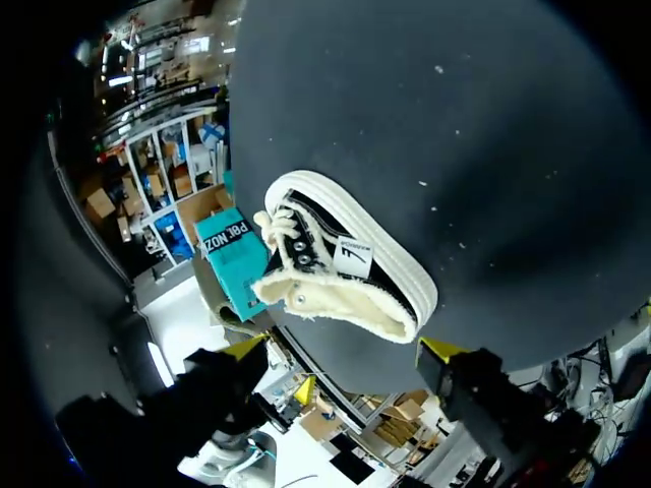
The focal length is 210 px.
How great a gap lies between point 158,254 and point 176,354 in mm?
1782

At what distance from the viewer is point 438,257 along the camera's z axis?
0.18 metres

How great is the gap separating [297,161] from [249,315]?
65.7 centimetres

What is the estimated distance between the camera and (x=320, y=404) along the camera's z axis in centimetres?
135.7

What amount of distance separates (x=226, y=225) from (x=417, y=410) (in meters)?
2.04

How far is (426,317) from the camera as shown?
186 millimetres

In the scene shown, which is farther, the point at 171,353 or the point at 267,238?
the point at 171,353

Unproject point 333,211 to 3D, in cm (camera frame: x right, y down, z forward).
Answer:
(-0.6, -5.0, 21.9)

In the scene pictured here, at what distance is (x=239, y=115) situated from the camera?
1.119 ft

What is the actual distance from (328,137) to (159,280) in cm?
432.8

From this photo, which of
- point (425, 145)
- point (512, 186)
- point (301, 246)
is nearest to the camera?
point (512, 186)

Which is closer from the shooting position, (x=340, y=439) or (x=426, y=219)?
(x=426, y=219)

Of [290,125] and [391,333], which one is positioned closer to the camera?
[391,333]

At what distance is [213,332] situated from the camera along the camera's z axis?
3.03 metres

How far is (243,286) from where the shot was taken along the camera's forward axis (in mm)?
586

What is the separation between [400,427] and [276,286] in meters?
2.98

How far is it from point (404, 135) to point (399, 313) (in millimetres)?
154

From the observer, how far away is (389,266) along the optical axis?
7.55 inches

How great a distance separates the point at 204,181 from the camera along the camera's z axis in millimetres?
2324

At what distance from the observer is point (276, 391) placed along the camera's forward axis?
1.44 meters

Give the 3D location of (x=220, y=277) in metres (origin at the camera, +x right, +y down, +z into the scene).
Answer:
(-0.305, 0.045, 0.486)

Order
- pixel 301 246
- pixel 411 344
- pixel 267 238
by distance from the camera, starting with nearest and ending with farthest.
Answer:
1. pixel 301 246
2. pixel 267 238
3. pixel 411 344

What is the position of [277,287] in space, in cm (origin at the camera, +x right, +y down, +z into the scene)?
(-6.6, 2.9, 21.9)
